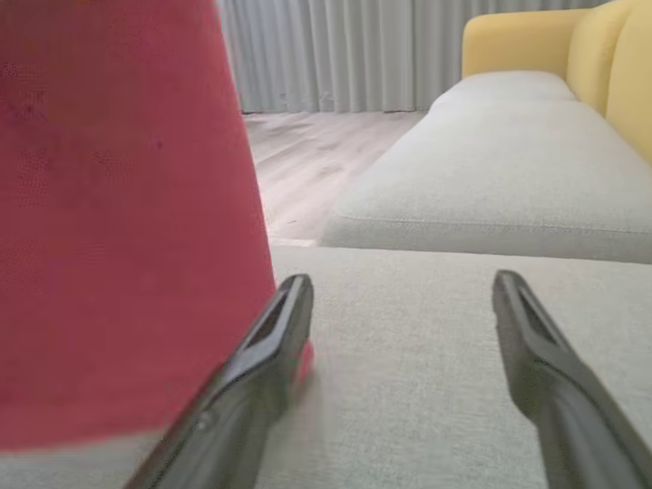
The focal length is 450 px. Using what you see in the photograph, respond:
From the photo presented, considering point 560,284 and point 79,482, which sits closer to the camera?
point 79,482

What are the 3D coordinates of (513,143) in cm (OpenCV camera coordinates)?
(37.5, -20.3, 85.2)

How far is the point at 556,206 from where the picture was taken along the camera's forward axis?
23.27 inches

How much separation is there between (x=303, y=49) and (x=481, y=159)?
3.547 metres

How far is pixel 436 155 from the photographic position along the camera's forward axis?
832 mm

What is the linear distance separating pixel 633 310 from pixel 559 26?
2.684m

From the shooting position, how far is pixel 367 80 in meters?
3.860

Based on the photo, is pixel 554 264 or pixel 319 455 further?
pixel 554 264

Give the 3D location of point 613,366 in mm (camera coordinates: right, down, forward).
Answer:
(177, 75, 250)

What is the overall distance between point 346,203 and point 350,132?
254.7 cm

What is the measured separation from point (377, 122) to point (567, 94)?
1873 millimetres

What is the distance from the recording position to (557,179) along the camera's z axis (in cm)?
65.2

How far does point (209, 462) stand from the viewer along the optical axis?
6.6 centimetres

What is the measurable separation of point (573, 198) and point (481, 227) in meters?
0.145

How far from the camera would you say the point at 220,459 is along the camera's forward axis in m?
0.067

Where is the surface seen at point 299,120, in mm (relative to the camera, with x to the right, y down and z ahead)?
(-207, -1031, 3791)

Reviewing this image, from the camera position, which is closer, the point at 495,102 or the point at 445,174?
the point at 445,174

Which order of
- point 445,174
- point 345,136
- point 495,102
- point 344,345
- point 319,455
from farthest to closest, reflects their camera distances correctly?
point 345,136
point 495,102
point 445,174
point 344,345
point 319,455

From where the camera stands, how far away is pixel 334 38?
3.817 m

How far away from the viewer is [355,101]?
3.980 meters

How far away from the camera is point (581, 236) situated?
0.553 meters

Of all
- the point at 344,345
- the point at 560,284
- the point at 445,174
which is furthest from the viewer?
the point at 445,174

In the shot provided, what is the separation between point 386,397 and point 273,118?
3950 mm
